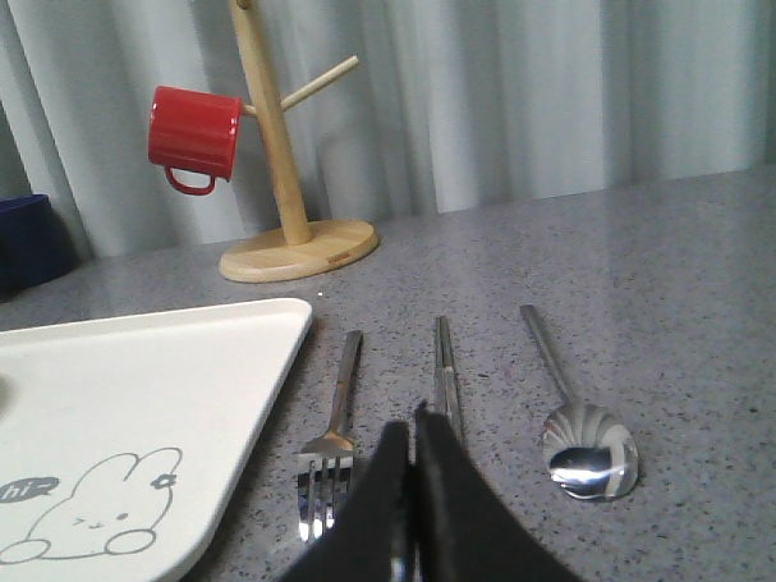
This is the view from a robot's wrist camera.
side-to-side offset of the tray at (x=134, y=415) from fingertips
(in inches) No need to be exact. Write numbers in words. Left: six inches
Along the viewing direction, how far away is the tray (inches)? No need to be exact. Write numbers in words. Fourteen inches
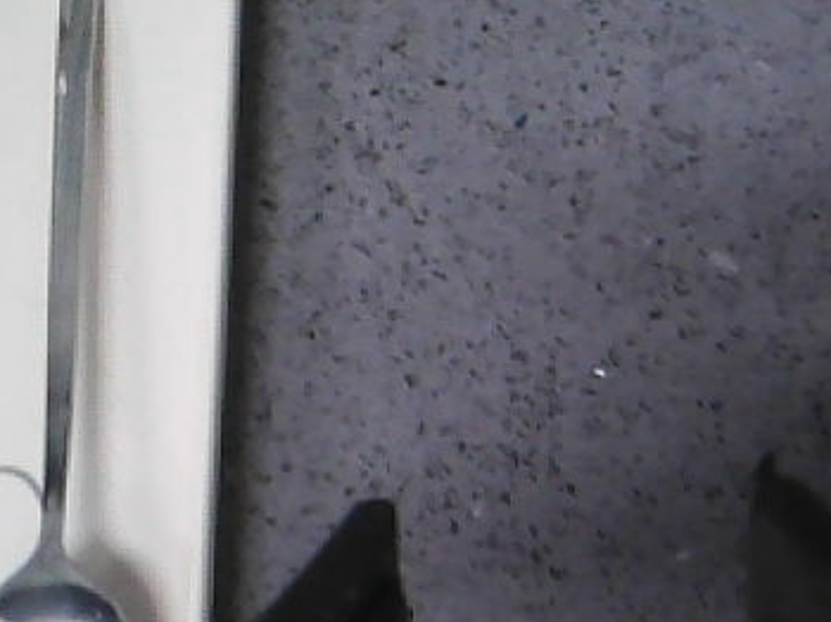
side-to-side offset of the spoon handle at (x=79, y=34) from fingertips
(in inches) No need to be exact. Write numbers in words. Left: five inches
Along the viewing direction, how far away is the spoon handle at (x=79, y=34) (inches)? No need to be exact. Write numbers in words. Eleven inches
